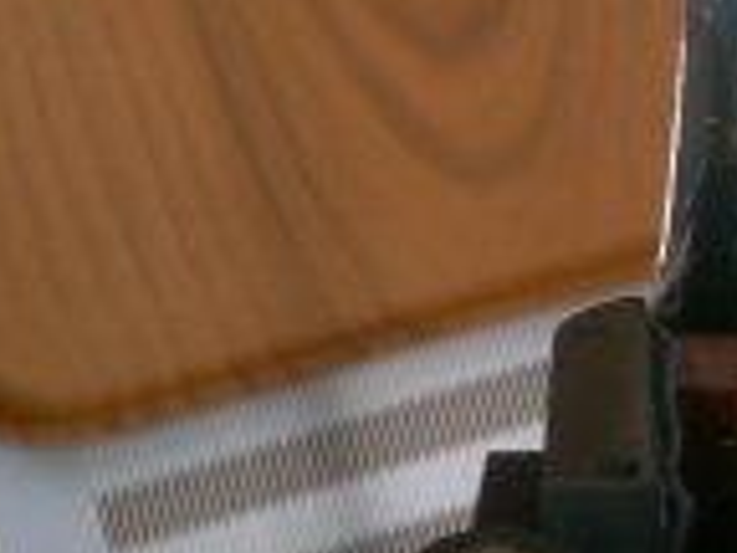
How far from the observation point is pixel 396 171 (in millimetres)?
224

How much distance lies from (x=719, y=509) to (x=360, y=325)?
0.13 metres

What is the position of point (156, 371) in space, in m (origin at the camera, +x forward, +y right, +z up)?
(0.225, -0.038, -0.018)

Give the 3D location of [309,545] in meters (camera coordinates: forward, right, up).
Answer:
(0.216, -0.010, -0.051)

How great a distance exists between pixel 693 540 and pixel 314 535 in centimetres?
13.4

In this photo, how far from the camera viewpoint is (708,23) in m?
0.09

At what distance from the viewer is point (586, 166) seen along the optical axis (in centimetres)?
21.8

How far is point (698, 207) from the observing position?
9.8 cm

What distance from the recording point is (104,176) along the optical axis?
0.23 metres

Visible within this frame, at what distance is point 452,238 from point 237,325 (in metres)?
0.04

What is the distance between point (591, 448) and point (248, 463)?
149mm

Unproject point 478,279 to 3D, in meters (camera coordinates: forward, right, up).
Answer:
(0.217, 0.022, -0.001)

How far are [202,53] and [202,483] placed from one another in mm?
84

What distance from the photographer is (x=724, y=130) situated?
3.75 inches

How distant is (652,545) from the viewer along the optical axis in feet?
0.24

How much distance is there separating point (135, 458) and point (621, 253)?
3.94 inches

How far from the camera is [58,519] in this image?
8.80 inches

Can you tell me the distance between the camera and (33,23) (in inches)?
9.42
